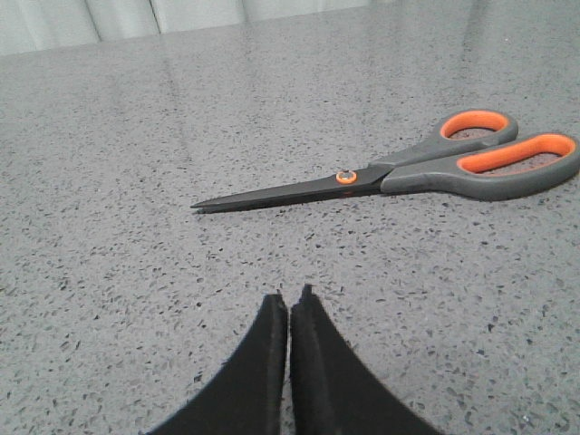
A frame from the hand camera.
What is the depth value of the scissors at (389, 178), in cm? 22.7 cm
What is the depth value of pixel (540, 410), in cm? 13.3 cm
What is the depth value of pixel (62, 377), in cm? 16.0 cm
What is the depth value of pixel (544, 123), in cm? 27.3 cm
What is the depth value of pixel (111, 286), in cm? 19.4 cm
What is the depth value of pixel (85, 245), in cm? 22.0 cm
